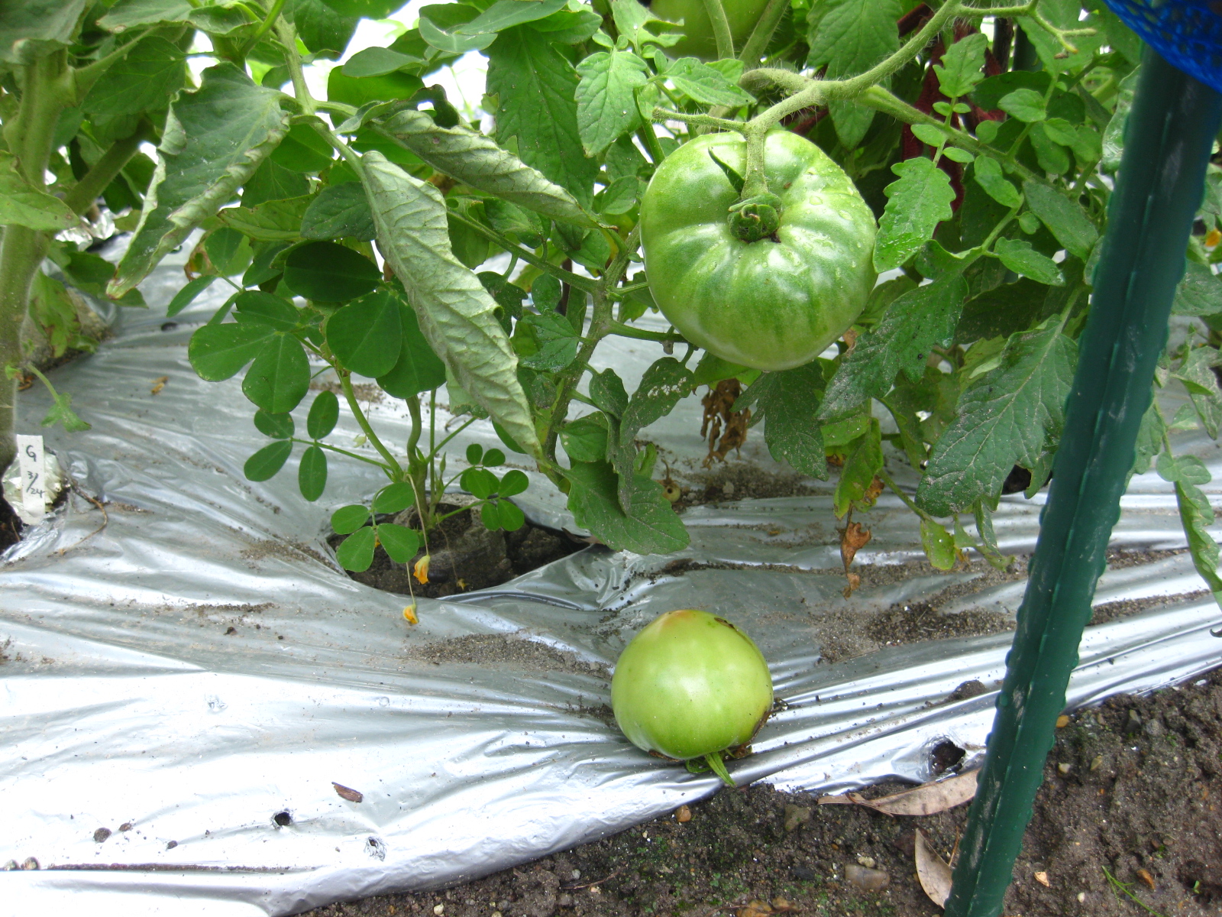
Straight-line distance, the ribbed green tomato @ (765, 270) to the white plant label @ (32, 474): 437 millimetres.
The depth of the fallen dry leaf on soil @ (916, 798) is 465 millimetres.
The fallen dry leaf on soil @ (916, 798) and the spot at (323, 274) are 345 millimetres apart.
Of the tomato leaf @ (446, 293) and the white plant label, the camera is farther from the white plant label.
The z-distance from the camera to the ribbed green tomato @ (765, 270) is 347 millimetres.
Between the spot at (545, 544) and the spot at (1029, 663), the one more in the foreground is the spot at (1029, 663).
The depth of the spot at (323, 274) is 472 millimetres.
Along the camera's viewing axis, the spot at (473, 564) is 610 millimetres out.
